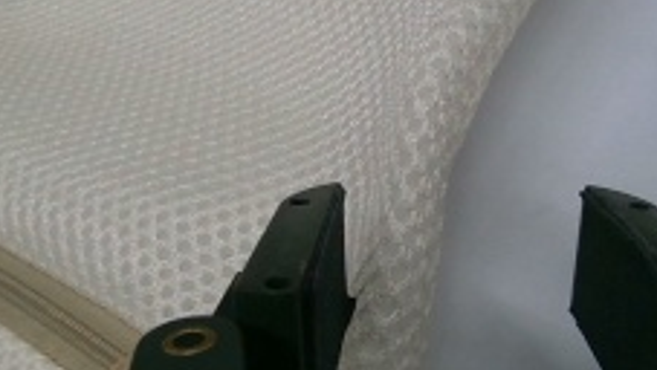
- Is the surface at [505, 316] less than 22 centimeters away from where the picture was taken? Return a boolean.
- True
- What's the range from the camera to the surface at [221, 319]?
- 7.1 centimeters.
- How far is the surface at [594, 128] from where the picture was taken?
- 13.8 centimeters.
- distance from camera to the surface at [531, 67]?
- 15.2 centimeters.
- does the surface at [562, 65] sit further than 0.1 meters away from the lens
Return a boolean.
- True
